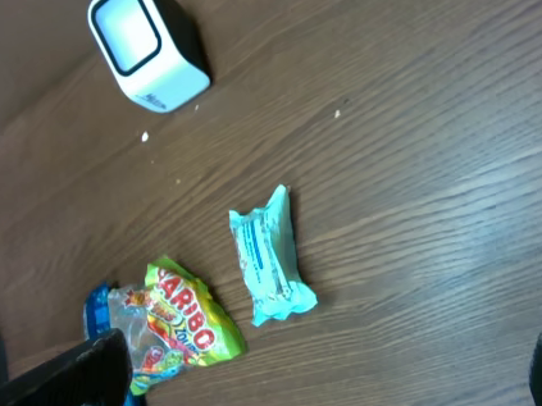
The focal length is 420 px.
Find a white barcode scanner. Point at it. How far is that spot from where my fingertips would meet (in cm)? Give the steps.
Where the fingertips would meet: pixel (327, 353), depth ≈ 9.5 cm
White barcode scanner: pixel (142, 27), depth ≈ 43.8 cm
Ahead = object depth − fingertip depth = 43.8 − 9.5 = 34.3 cm
Right of the fingertips ≈ -19.6 cm
Down from the fingertips ≈ -21.9 cm
Straight-line distance = √(ahead² + right² + down²) = √(34.3² + (-19.6)² + (-21.9)²) = 45.2 cm
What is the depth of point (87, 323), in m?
0.507
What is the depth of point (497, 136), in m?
0.338
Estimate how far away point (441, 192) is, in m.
0.355
